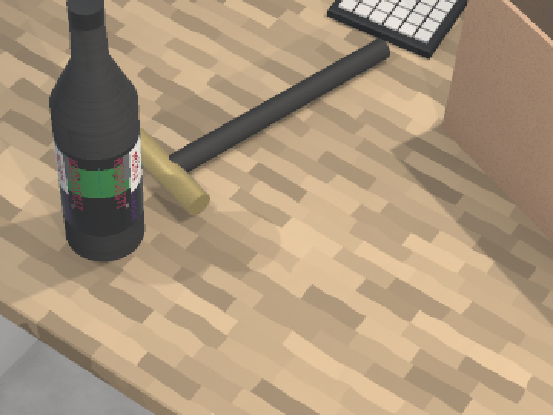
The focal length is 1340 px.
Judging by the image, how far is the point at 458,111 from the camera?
1383 millimetres

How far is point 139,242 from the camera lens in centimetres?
130.9

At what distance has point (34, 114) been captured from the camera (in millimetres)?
1412

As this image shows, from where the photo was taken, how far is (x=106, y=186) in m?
1.213

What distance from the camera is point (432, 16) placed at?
150.9 cm

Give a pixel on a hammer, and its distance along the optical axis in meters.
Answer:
[248,126], 1.385 meters

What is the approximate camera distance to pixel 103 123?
1152 mm

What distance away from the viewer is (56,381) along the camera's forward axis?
2158mm

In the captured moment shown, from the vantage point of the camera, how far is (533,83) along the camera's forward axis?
1.247 m
